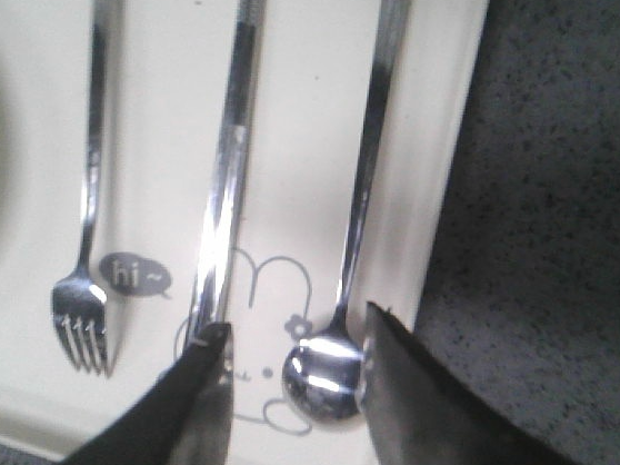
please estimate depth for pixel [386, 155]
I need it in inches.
The camera is 7.7 in from pixel [386, 155].

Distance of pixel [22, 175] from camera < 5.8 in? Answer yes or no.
no

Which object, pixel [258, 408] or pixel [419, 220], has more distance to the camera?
It's pixel [258, 408].

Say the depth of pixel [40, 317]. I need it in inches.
Roughly 9.2 in from the viewpoint.

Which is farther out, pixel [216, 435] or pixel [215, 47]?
It would be pixel [215, 47].

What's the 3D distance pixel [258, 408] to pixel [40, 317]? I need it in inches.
Close to 4.0 in.

